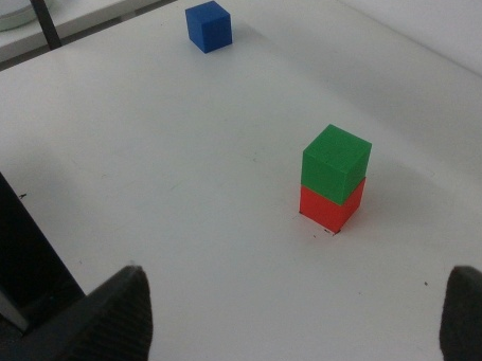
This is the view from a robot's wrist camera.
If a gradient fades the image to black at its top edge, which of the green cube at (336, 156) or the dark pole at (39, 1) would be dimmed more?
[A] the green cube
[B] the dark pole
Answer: B
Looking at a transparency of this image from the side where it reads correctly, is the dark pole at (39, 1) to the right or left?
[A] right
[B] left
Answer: B
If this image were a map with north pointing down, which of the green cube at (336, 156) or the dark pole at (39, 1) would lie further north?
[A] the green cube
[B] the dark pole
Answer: A
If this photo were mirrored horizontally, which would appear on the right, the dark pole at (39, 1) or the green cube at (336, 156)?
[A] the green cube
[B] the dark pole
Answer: B
